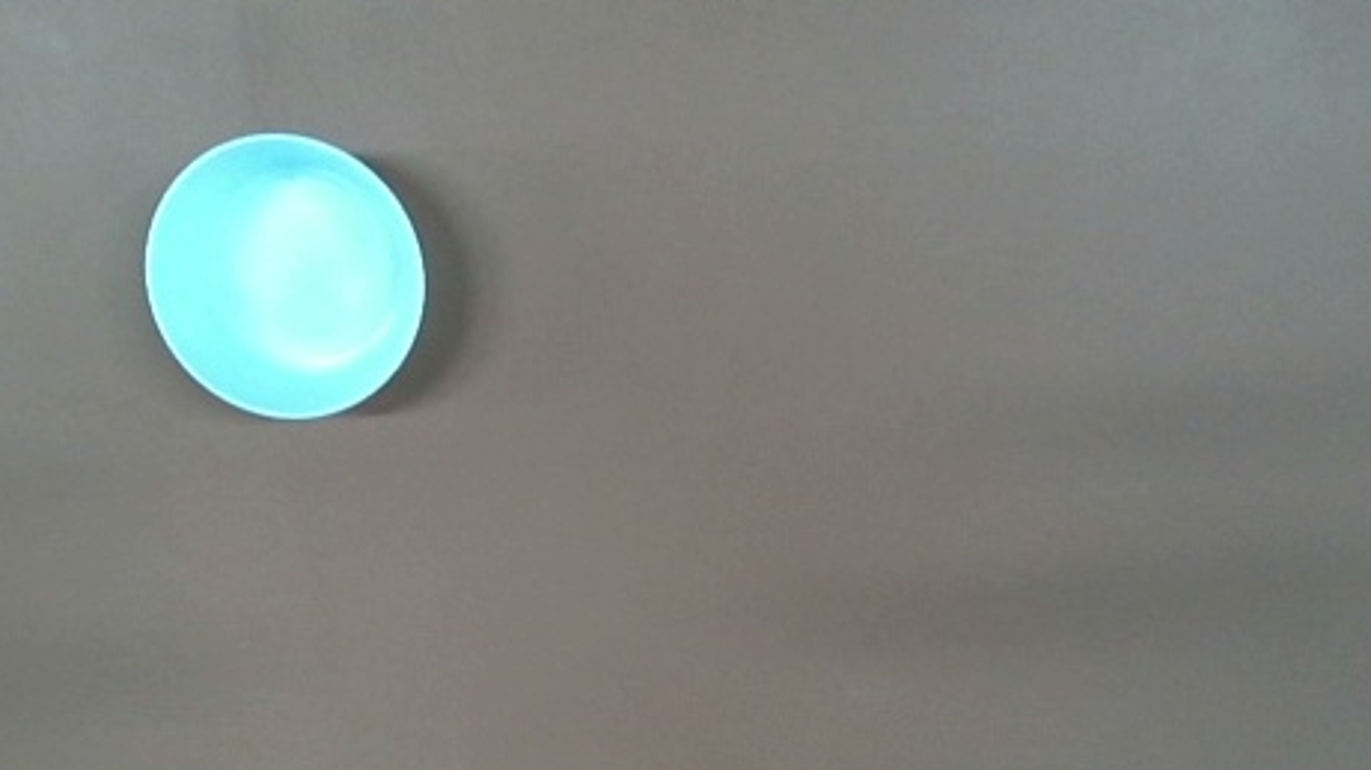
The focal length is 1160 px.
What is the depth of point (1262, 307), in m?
0.53
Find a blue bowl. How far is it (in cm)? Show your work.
Pixel: (286, 251)
Edges: (285, 135), (285, 417)
Size in pixels = 417 - 135 = 282 px
True size ~ 12.4 cm
Depth = focal length * true size / size in pixels = 1160 * 12.4 / 282 = 51.0 cm
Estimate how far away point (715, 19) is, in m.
0.50
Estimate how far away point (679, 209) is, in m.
0.52
